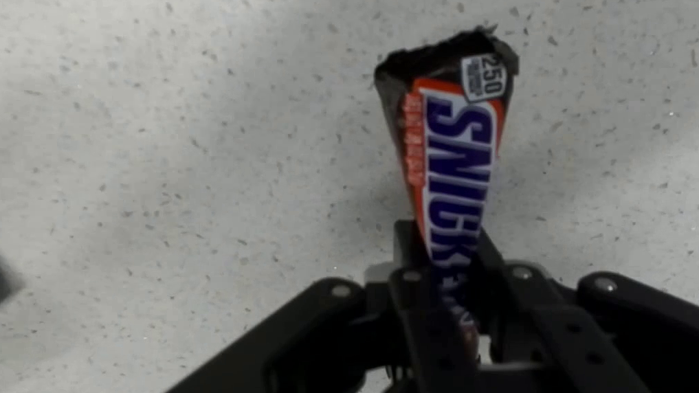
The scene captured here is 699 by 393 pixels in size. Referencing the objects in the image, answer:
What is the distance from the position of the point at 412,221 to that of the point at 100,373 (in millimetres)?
180

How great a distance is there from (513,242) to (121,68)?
0.505 ft

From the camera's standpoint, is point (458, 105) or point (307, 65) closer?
point (458, 105)

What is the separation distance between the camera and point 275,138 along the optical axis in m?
0.177

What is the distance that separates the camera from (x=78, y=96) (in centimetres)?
17.0

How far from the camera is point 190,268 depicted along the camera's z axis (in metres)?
0.208

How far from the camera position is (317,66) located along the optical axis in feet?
0.535

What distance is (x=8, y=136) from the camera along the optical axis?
178mm

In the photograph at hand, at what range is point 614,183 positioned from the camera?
0.183 metres

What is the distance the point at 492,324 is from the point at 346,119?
82 mm

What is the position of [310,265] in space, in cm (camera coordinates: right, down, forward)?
(-1.6, 2.8, 20.6)

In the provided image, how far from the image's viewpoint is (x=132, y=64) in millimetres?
164

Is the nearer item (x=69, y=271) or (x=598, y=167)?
(x=598, y=167)

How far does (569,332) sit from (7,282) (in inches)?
8.70

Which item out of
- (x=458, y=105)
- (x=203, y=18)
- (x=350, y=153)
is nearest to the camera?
(x=458, y=105)

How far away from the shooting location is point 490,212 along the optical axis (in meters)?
0.190

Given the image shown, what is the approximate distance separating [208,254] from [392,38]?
111 mm

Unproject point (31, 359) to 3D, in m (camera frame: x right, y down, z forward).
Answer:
(-0.153, 0.078, 0.240)

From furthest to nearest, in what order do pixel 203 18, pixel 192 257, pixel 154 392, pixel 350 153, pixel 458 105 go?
pixel 154 392
pixel 192 257
pixel 350 153
pixel 203 18
pixel 458 105

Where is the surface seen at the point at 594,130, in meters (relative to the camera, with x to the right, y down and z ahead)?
(0.083, -0.022, 0.172)

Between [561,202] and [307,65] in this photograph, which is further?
[561,202]

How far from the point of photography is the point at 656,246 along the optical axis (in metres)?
0.196

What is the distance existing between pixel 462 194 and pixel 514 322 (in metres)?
0.034
